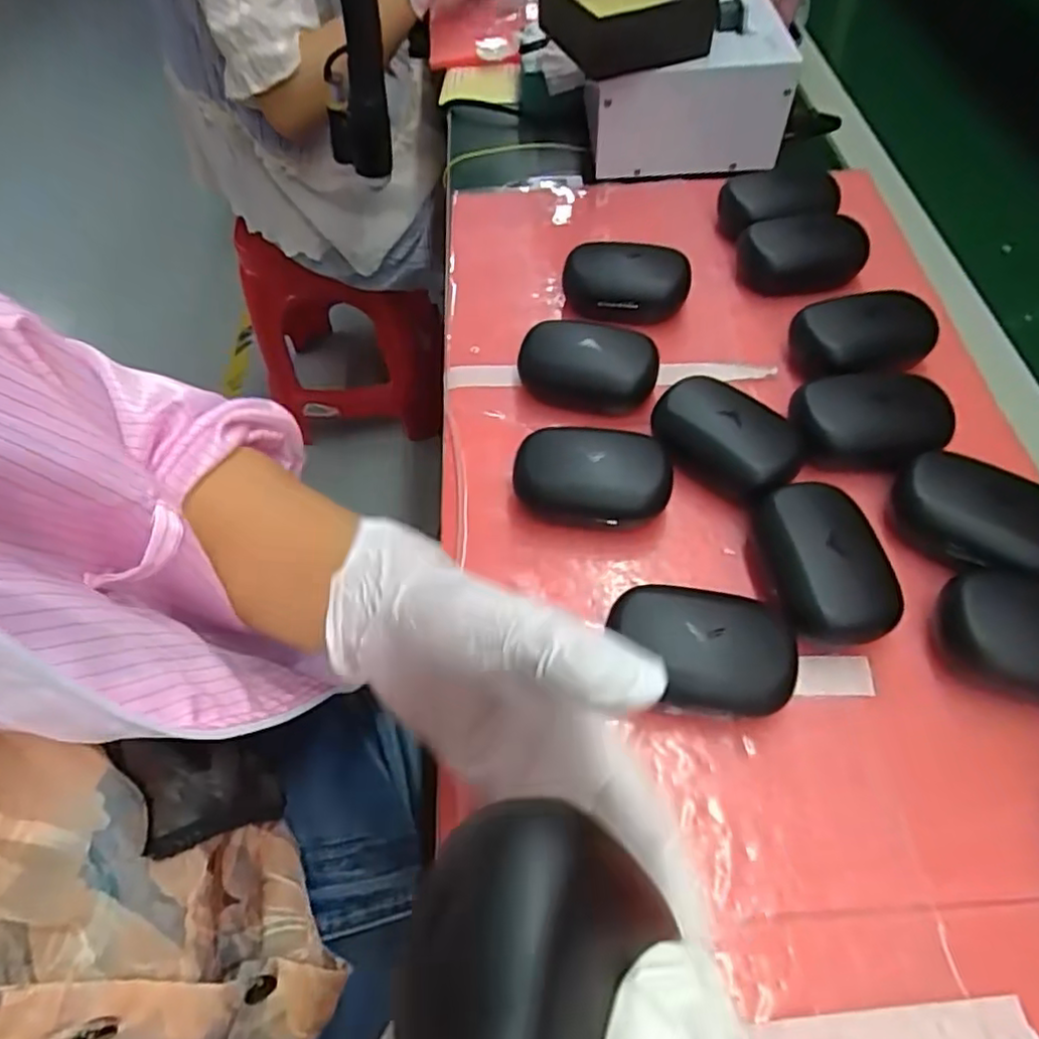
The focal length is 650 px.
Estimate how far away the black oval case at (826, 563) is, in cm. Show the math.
Endpoints: (784, 485), (866, 643)
Physical span ≈ 9.0 cm
Span in the image = √((866 − 784)² + (643 − 485)²) = 178 px
Distance from the camera = focal length × physical span ÷ span in the image = 650 × 9.0 ÷ 178 = 32.9 cm
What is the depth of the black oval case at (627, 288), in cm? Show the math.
Endpoints: (562, 274), (689, 289)
Physical span ≈ 8.9 cm
Span in the image = √((689 − 562)² + (289 − 274)²) = 128 px
Distance from the camera = focal length × physical span ÷ span in the image = 650 × 8.9 ÷ 128 = 45.2 cm
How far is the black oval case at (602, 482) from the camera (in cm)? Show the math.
Endpoints: (512, 476), (672, 476)
Physical span ≈ 9.0 cm
Span in the image = 672 − 512 = 160 px
Distance from the camera = focal length × physical span ÷ span in the image = 650 × 9.0 ÷ 160 = 36.6 cm
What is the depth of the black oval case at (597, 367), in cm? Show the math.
Endpoints: (517, 356), (657, 377)
Physical span ≈ 8.9 cm
Span in the image = √((657 − 517)² + (377 − 356)²) = 142 px
Distance from the camera = focal length × physical span ÷ span in the image = 650 × 8.9 ÷ 142 = 40.7 cm
